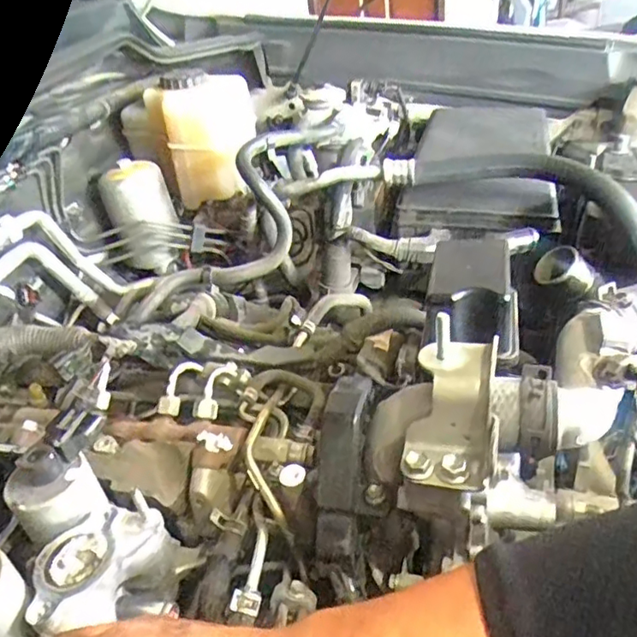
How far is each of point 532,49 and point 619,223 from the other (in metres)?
0.411

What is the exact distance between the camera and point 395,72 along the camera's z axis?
0.940m

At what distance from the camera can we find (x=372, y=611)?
0.289 meters

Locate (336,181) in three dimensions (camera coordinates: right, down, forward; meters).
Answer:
(0.020, -0.153, 0.656)

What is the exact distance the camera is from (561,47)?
86.2 centimetres

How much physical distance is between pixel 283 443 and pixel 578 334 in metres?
0.231

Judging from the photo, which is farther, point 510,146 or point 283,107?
point 283,107

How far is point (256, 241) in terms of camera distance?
732 mm

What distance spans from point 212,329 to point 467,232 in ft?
1.017

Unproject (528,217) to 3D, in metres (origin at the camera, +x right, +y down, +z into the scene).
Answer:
(0.239, -0.115, 0.667)

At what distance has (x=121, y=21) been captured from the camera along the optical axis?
765mm

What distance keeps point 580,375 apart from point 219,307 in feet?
1.299

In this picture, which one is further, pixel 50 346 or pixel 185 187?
pixel 185 187

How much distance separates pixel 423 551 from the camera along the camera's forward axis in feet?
1.328

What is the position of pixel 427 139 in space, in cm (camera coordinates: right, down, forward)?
(15.4, -25.4, 82.9)

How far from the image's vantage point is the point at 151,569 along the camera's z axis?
15.49 inches

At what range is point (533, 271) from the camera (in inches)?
22.12

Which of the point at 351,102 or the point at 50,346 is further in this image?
the point at 351,102

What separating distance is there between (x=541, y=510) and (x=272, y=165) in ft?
1.550

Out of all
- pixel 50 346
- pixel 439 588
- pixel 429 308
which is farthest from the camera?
pixel 50 346

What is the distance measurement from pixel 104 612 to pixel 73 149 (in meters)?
0.573

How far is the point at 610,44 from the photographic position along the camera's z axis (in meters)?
0.849

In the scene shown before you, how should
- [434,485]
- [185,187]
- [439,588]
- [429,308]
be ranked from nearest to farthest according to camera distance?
[439,588]
[434,485]
[429,308]
[185,187]
